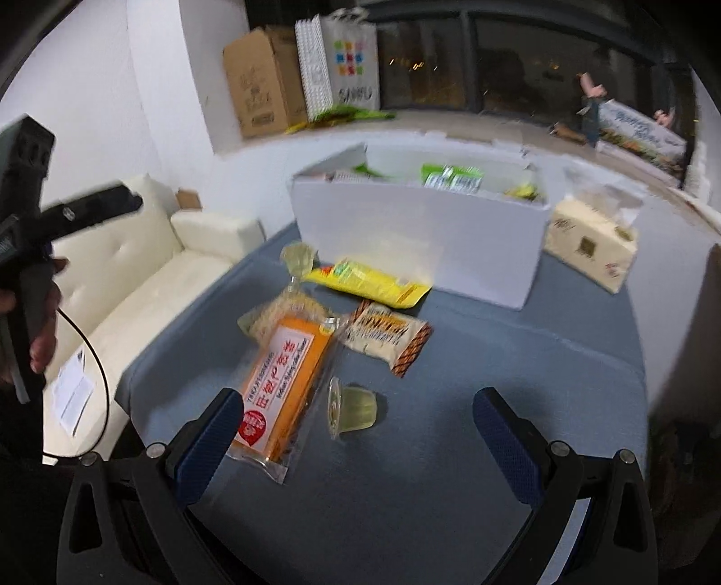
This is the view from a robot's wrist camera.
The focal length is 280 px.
Estimate depth: pixel <207, 190>.
A: 144.7 cm
B: 57.2 cm
C: 91.0 cm
C: 91.0 cm

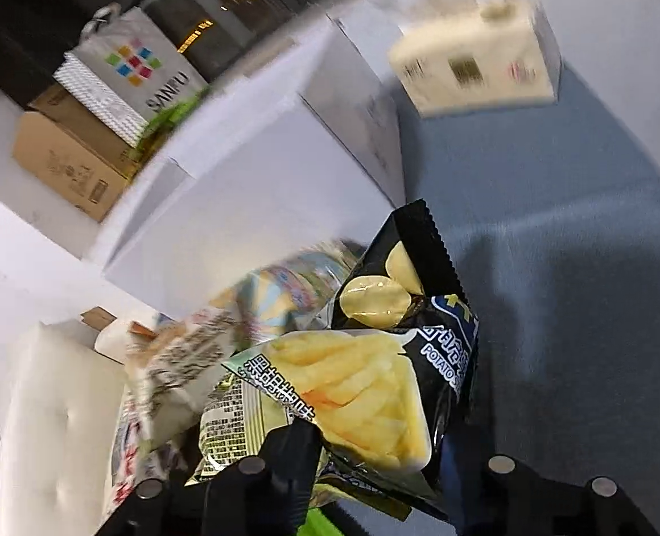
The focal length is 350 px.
Estimate depth: pixel <174, 213>.
A: 23.7 cm
B: 14.7 cm
A: 23.7 cm

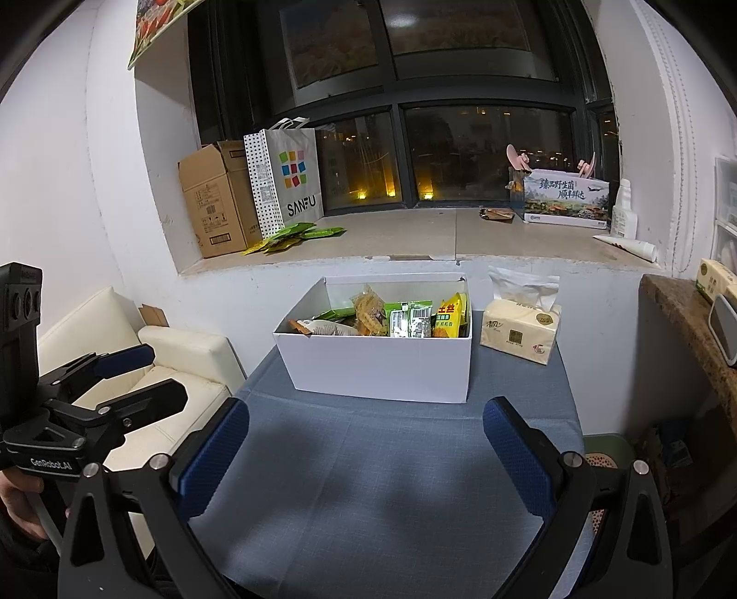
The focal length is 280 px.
Estimate depth: pixel <312, 502>.
A: 77.4 cm
B: 47.4 cm
C: 17.8 cm
D: 29.0 cm
D: 29.0 cm

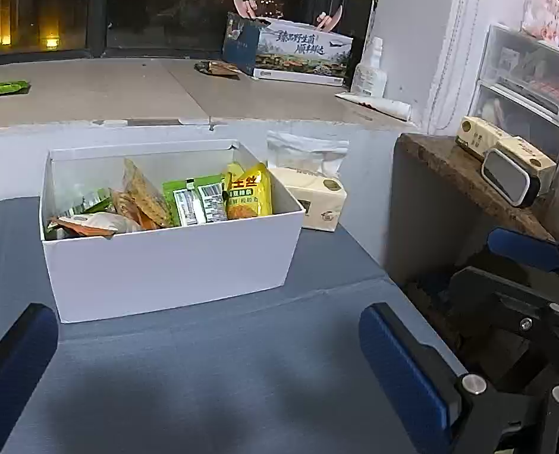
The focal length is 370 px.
Estimate depth: pixel <98, 332>.
A: 17.0 cm
B: 35.1 cm
C: 50.4 cm
D: 24.4 cm
B: 35.1 cm

